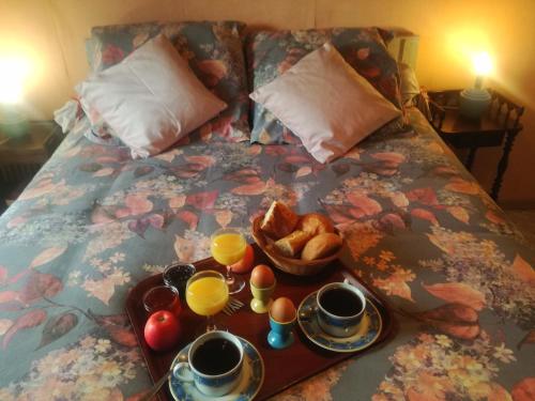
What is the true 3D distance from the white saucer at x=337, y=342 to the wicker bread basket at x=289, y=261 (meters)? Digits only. 0.21
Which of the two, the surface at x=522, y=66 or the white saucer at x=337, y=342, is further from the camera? surface at x=522, y=66
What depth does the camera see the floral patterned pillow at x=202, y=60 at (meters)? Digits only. 1.98
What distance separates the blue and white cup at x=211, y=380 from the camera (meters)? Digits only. 1.06
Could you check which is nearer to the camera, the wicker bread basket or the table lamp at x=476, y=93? wicker bread basket
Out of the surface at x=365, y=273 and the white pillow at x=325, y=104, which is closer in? surface at x=365, y=273
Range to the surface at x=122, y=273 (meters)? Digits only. 1.36
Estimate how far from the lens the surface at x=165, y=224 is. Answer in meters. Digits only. 1.51
